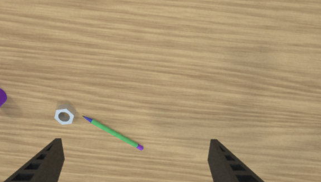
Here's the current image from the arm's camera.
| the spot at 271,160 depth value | 41.8 centimetres. |
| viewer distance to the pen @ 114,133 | 37.3 centimetres. |
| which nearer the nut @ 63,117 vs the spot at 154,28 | The spot at 154,28. |
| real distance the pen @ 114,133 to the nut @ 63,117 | 8.0 centimetres. |
